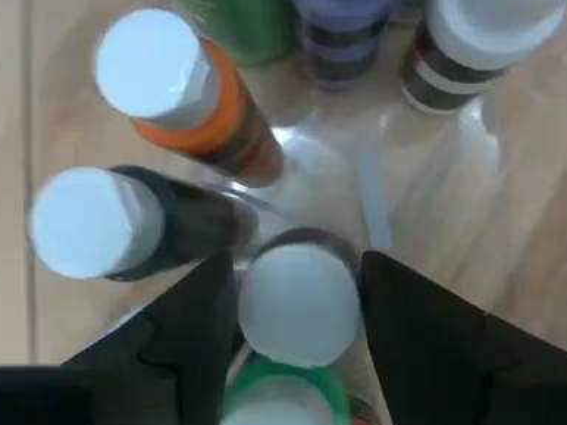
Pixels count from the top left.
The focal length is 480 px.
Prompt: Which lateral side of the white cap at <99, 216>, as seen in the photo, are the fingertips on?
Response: right

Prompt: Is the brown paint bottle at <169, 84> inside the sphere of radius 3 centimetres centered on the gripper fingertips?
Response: no

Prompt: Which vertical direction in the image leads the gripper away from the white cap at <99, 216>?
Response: down

